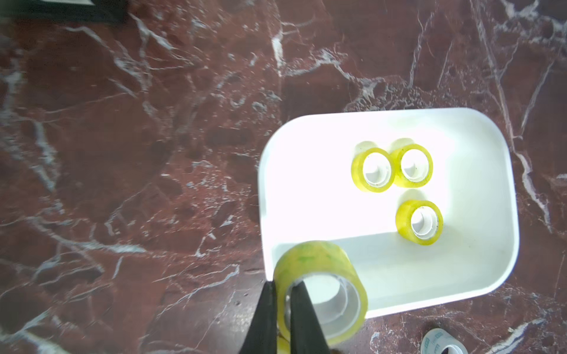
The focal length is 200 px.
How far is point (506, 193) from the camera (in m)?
0.20
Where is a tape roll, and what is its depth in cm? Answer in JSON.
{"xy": [418, 215], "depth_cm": 24.8}
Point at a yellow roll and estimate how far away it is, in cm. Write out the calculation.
Location: (416, 180)
Endpoints: (410, 144), (414, 187)
Apparent size = sqrt((414 - 410)^2 + (187 - 144)^2) = 43 px
Actual size ≈ 4.7 cm
Depth = focal length * actual size / apparent size = 200 * 4.7 / 43 = 21.9 cm
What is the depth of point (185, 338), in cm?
20.9
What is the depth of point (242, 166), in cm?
22.5
